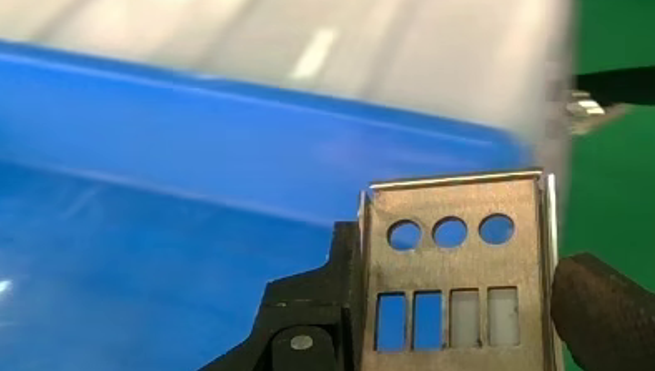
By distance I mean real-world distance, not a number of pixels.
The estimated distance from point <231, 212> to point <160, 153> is 46 mm.
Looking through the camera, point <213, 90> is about 340 mm away.
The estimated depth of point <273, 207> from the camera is 376 mm.
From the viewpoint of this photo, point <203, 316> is 336 mm away.
